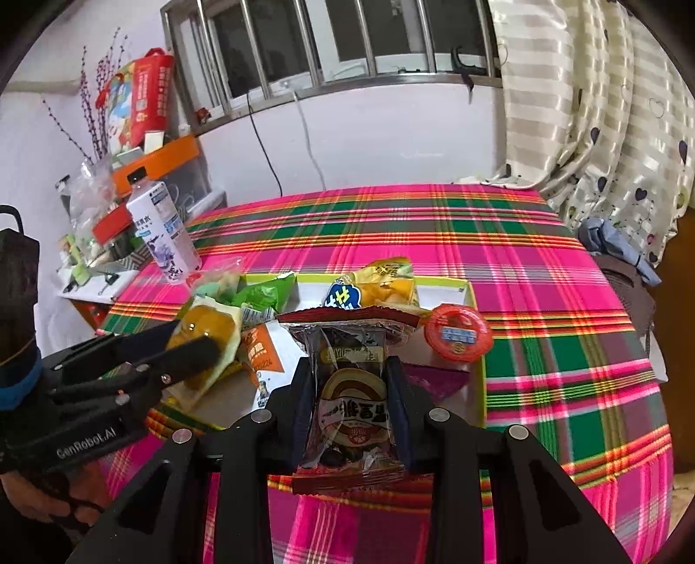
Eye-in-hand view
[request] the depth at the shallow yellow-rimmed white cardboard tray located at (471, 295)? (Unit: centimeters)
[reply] Approximately 19.7cm
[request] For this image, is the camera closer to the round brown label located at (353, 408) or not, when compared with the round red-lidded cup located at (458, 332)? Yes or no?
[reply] Yes
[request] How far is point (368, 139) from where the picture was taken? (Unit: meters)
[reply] Approximately 0.578m
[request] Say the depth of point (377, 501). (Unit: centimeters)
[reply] Approximately 12.8cm
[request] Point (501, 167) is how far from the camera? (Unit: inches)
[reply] Approximately 19.2in
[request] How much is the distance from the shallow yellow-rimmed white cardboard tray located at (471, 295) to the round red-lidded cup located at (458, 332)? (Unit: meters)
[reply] Approximately 0.051m
